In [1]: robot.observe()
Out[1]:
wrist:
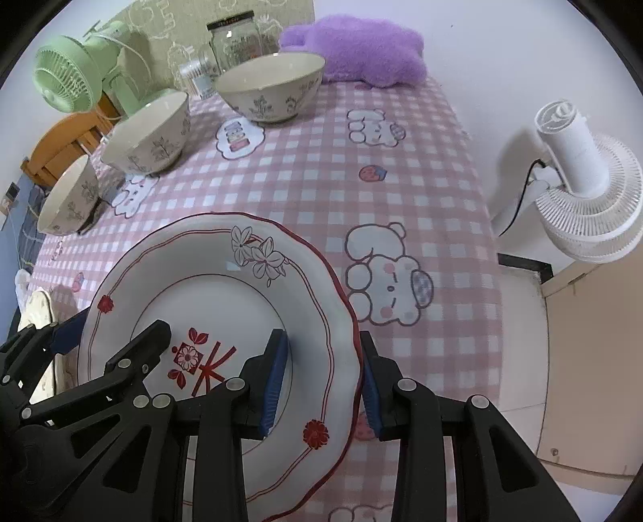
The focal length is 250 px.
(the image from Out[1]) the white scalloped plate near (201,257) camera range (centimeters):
14.0
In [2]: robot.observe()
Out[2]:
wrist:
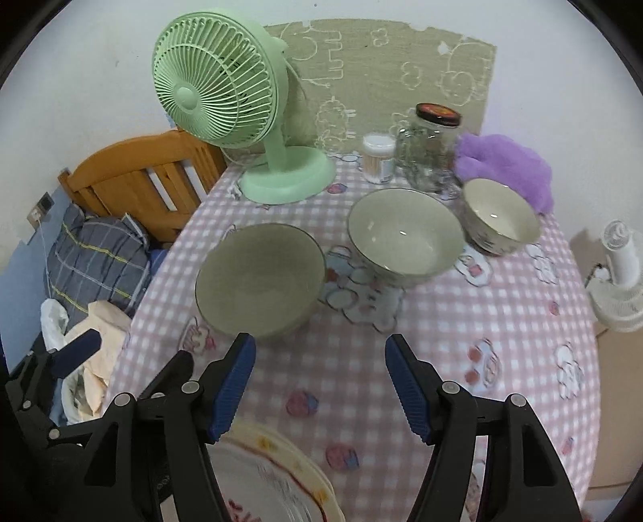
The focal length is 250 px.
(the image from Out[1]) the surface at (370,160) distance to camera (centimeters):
21.5
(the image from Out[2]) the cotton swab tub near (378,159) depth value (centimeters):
35.5
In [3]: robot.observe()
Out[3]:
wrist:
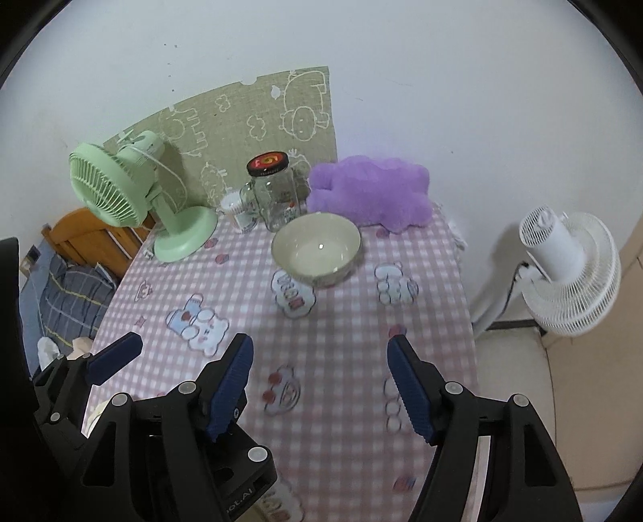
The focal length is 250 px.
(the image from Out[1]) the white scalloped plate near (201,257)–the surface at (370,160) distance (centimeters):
17.3
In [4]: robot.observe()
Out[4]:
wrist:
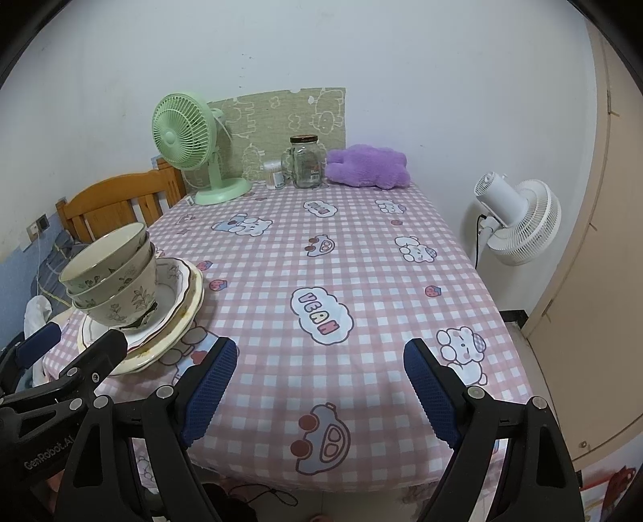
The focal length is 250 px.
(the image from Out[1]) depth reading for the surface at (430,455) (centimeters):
4.6
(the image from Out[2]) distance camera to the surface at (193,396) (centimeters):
6.8
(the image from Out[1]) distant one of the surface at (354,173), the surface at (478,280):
surface at (354,173)
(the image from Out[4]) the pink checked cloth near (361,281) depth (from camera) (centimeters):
33.4
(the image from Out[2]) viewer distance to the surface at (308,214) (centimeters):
36.3
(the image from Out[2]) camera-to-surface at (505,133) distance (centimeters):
31.7
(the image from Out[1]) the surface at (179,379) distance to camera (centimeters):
11.9
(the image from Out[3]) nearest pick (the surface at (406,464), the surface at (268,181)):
surface at (406,464)
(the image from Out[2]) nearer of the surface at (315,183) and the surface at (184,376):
surface at (184,376)
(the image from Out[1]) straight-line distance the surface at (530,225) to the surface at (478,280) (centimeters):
79.4
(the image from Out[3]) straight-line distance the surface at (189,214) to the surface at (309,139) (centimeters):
33.5
